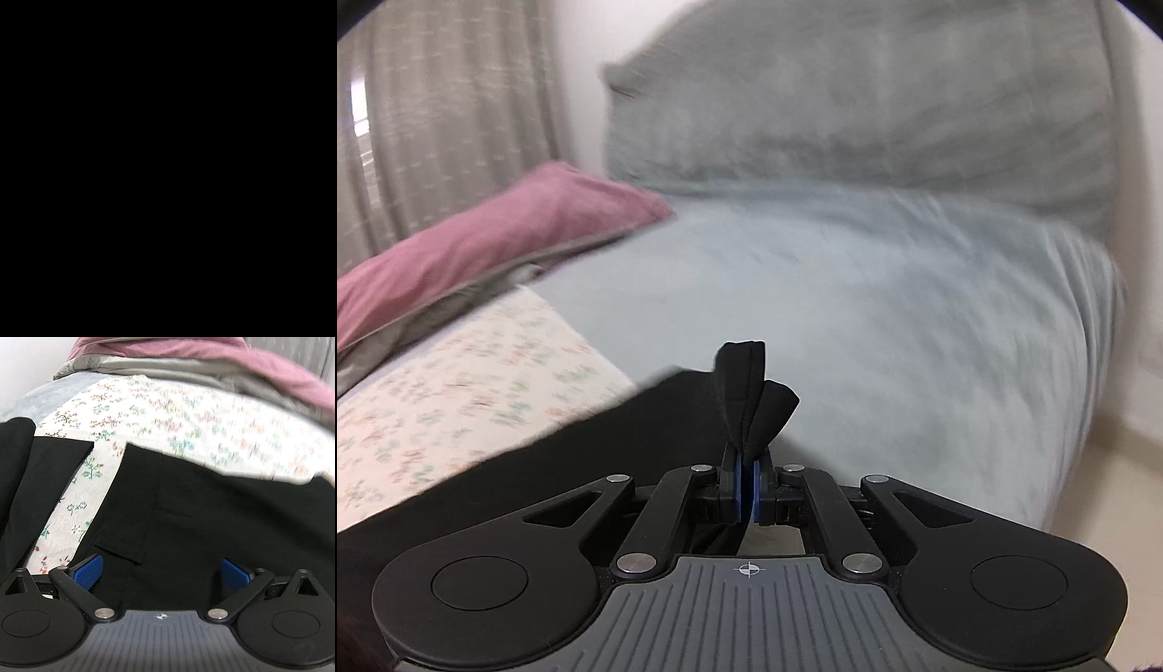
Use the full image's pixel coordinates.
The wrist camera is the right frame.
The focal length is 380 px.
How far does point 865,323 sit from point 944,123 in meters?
0.392

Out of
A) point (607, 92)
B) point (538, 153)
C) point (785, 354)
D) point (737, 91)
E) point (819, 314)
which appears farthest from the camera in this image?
point (538, 153)

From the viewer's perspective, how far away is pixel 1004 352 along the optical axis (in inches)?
10.89

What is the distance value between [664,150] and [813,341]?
40.06 inches

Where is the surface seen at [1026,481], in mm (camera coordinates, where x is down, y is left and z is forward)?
(75, -164, 179)

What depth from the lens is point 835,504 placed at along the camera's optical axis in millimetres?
77

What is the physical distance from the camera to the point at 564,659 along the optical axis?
0.033 m

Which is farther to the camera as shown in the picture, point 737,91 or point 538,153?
point 538,153

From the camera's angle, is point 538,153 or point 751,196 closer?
point 751,196

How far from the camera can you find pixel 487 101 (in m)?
1.465

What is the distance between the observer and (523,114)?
5.442 ft

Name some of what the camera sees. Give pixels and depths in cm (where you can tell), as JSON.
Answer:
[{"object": "black pants", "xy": [751, 403]}, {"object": "pink quilt", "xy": [491, 243], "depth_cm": 60.3}, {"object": "grey bedspread", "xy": [853, 310], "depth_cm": 38.0}]

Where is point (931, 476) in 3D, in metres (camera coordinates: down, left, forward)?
(0.071, -0.105, 0.202)

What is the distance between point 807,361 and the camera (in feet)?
1.049

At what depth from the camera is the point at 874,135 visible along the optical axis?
1.844 ft

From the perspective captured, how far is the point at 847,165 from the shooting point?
633mm

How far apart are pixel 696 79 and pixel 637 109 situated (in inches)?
15.42

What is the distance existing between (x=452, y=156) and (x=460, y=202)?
0.293 meters
